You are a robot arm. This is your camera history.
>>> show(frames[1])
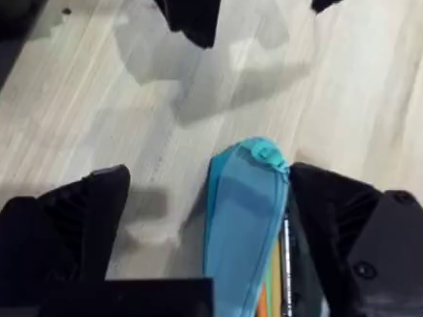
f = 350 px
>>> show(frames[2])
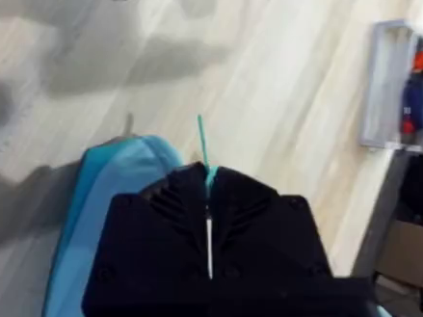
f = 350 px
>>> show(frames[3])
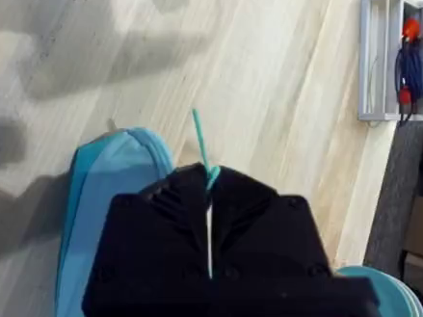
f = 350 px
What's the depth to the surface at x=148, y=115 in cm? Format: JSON {"value_cm": 30.2}
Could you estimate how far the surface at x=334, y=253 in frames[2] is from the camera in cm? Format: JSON {"value_cm": 53.2}
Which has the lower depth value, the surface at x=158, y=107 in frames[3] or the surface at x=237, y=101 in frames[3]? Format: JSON {"value": "surface at x=158, y=107 in frames[3]"}
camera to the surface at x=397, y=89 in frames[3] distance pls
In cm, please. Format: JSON {"value_cm": 50.3}
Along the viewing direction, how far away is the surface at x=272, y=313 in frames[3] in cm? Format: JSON {"value_cm": 9.9}
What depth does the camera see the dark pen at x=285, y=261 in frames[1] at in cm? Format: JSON {"value_cm": 33.5}
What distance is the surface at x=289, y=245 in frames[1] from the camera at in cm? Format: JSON {"value_cm": 33.5}
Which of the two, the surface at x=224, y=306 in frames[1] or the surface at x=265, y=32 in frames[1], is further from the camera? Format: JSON {"value": "surface at x=265, y=32 in frames[1]"}
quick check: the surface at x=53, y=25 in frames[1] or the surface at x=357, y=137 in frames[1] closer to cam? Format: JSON {"value": "surface at x=53, y=25 in frames[1]"}
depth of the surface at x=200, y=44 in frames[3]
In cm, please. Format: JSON {"value_cm": 33.1}
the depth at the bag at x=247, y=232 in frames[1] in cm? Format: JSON {"value_cm": 28.6}
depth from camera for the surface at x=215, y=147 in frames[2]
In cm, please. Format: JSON {"value_cm": 33.9}
